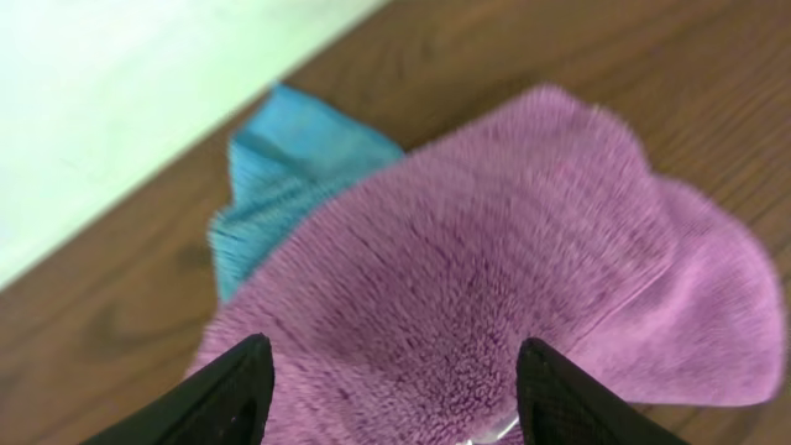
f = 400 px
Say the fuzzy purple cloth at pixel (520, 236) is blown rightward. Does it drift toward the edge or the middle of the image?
the edge
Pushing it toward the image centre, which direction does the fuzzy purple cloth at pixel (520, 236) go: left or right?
left
